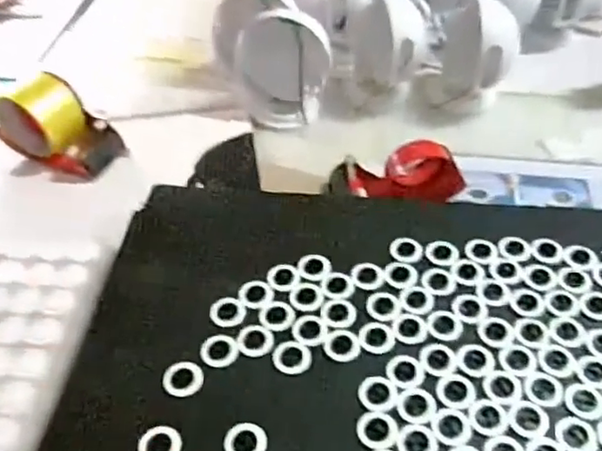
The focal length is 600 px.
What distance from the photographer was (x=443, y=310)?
1.644 ft

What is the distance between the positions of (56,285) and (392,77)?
47.5 cm

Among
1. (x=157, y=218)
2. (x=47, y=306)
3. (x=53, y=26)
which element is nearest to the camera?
(x=47, y=306)

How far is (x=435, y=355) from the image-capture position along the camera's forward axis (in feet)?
1.540

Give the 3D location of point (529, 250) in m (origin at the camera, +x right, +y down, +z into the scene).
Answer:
(0.209, 0.023, 0.544)

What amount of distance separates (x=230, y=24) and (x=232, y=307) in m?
0.425

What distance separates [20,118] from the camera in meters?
0.704

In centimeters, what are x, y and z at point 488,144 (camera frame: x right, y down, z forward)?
(23.7, -10.2, 75.8)

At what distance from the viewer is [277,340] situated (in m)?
0.484

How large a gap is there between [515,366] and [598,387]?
0.204 ft

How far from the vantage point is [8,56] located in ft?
3.252

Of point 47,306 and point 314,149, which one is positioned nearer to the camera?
point 47,306

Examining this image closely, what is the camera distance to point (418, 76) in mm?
854

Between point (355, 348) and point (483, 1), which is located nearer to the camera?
point (355, 348)

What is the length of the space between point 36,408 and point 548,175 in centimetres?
59.6

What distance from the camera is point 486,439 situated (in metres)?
0.423

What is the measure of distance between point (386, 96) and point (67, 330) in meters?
0.523

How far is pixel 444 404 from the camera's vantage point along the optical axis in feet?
1.446

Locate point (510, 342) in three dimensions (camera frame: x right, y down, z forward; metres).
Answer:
(0.168, 0.095, 0.477)

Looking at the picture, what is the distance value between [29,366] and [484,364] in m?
0.363

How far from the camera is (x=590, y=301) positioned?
1.641 feet

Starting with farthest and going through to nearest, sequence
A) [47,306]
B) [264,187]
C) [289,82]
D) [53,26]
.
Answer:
[53,26] → [289,82] → [264,187] → [47,306]

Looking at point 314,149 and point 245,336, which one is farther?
point 314,149
